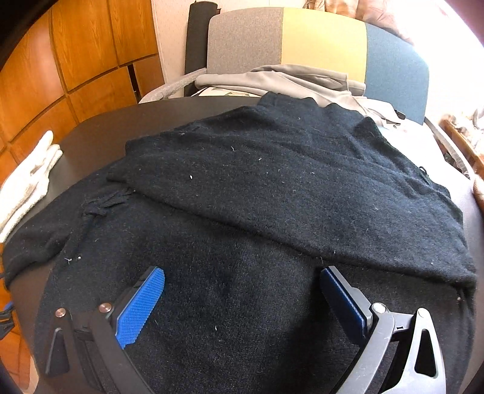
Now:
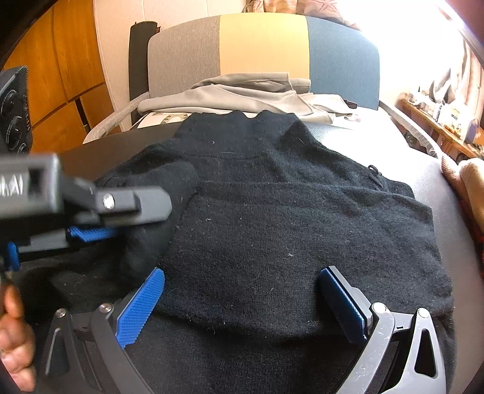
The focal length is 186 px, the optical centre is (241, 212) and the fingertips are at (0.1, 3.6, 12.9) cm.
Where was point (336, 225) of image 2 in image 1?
[401, 200]
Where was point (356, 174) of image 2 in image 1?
[411, 170]
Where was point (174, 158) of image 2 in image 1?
[268, 122]
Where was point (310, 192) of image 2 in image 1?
[383, 172]
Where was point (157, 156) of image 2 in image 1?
[251, 116]
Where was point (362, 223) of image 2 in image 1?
[417, 204]
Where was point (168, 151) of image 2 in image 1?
[262, 115]
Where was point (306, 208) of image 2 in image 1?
[381, 183]
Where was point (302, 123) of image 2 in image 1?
[372, 120]
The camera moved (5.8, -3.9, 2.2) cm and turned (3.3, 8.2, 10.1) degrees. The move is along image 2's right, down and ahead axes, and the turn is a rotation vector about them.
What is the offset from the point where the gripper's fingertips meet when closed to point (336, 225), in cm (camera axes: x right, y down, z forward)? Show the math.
In image 1: (401, 200)
Lens distortion: too large to triangulate
Depth by eye ≈ 12.8 cm
Right of the camera ≈ 7.2 cm
Down from the camera ≈ 1.0 cm
From the fingertips = (right, down, depth) - fingertips = (7.2, 1.0, 12.8) - (0.1, 3.6, 12.9) = (7.1, -2.6, -0.1) cm
Between the fingers? no
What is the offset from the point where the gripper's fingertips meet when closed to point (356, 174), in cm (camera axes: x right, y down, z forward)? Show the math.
In image 1: (411, 170)
Lens distortion: too large to triangulate
Depth by eye ≈ 16.5 cm
Right of the camera ≈ 12.1 cm
Down from the camera ≈ -4.0 cm
From the fingertips = (right, down, depth) - fingertips = (12.1, -4.0, 16.5) - (0.1, 3.6, 12.9) = (12.0, -7.6, 3.6) cm
Between the fingers? no
